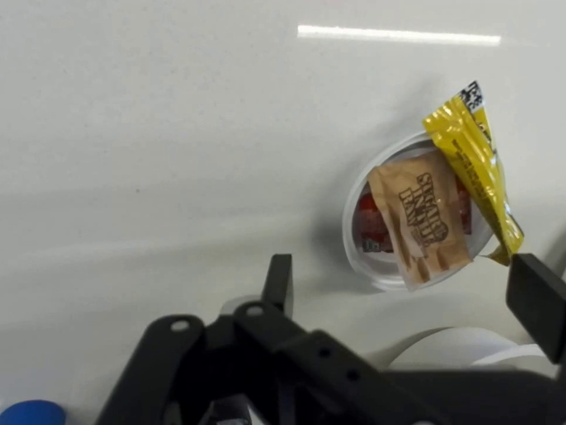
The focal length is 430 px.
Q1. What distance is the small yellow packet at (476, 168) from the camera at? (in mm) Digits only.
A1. 189

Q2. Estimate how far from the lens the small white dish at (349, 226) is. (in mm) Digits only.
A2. 217

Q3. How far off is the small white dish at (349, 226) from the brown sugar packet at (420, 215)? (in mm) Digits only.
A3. 36

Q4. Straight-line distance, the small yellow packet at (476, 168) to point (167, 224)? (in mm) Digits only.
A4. 142

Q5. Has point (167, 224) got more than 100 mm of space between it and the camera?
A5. yes

